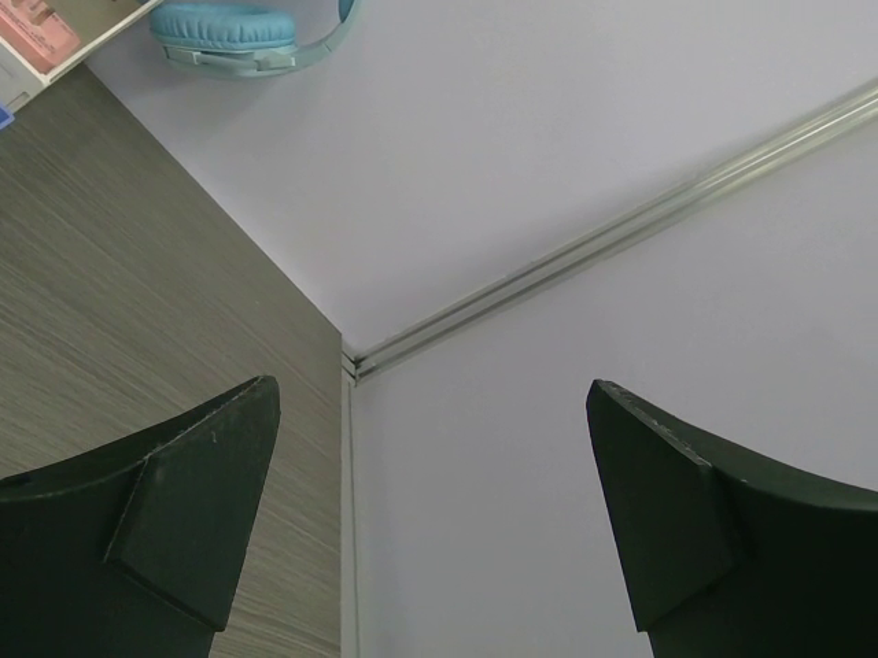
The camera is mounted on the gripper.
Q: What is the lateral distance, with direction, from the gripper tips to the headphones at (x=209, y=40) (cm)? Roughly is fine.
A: 18 centimeters left.
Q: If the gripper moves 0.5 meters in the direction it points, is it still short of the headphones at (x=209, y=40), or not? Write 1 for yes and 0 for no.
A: 0
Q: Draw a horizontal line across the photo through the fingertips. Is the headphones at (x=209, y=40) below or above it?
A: Above.
